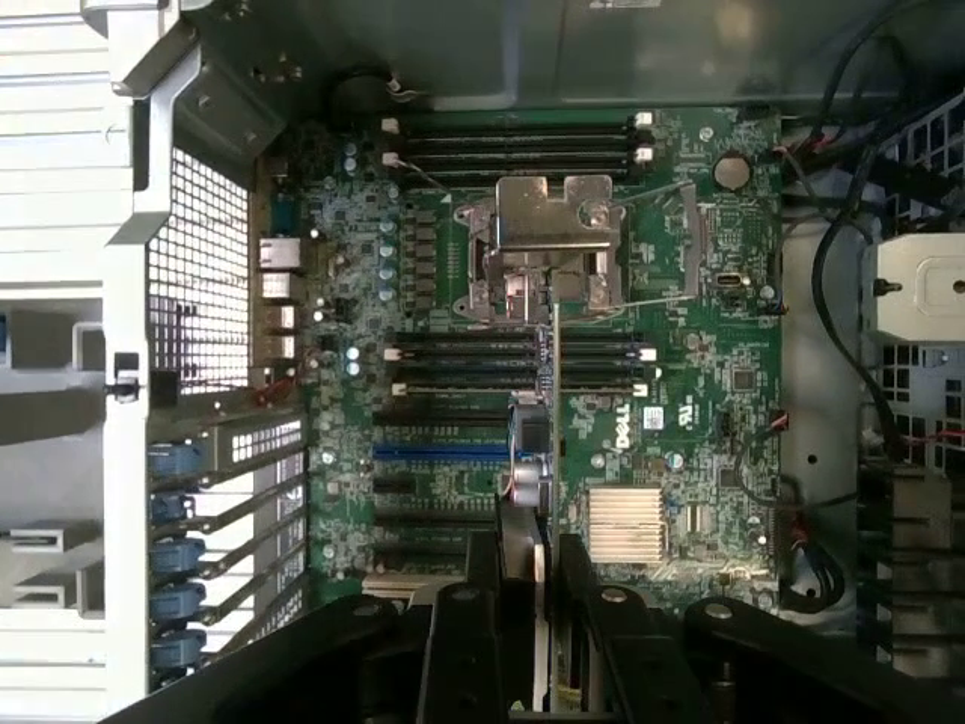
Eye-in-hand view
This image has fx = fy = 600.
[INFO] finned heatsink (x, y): x=628, y=525
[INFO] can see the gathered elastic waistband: N.
